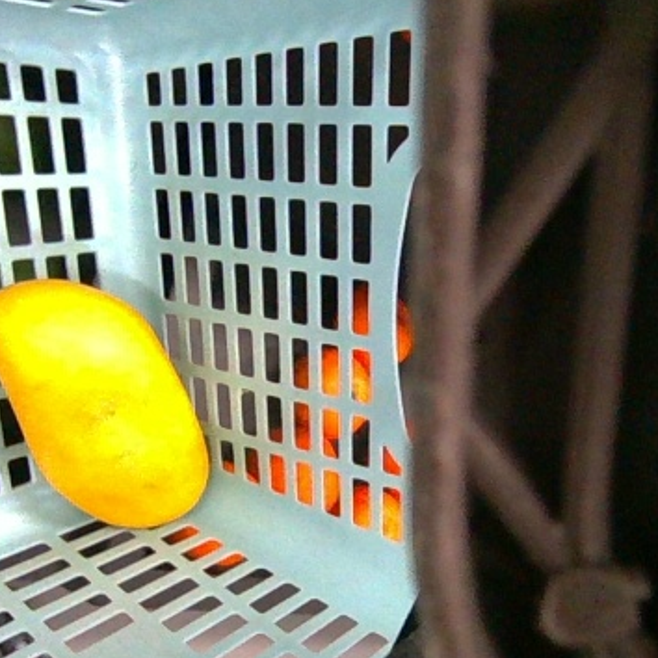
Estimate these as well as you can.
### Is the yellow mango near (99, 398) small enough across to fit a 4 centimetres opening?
no

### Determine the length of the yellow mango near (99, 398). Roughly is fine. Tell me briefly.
Maybe 11 centimetres.

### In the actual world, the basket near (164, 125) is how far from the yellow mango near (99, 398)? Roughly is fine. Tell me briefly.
approx 11 centimetres

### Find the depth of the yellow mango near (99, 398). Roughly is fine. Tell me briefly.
Looks like 27 centimetres.

